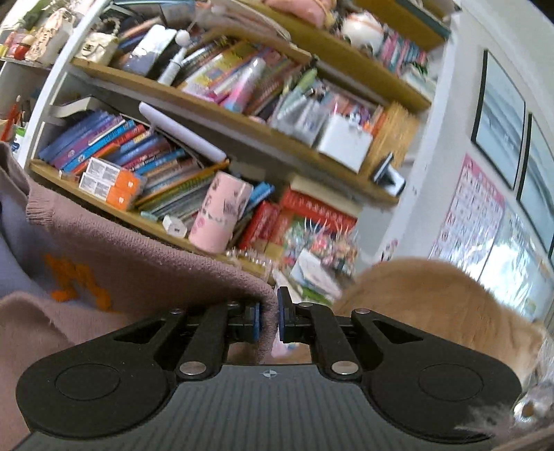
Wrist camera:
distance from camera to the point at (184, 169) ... 577 mm
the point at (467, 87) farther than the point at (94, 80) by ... 302 mm
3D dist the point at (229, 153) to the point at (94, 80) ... 475 mm
